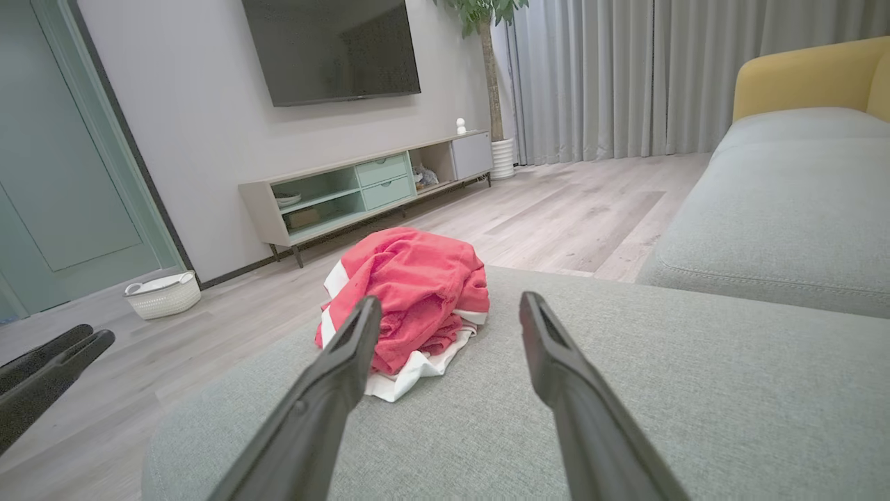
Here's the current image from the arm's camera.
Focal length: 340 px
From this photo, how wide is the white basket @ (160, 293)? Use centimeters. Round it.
20
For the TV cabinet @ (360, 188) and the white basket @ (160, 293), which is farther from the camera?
TV cabinet
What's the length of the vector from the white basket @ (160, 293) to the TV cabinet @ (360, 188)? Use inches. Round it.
47
